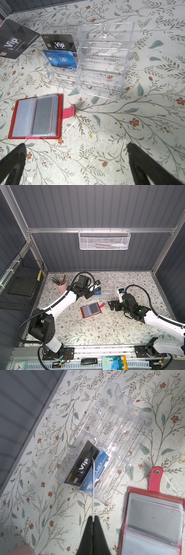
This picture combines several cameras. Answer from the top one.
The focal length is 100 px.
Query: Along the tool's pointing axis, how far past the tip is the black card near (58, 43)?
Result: About 194 mm
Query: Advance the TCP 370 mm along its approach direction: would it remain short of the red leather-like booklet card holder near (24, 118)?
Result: No
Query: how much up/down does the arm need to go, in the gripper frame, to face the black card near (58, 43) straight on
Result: 73 mm up
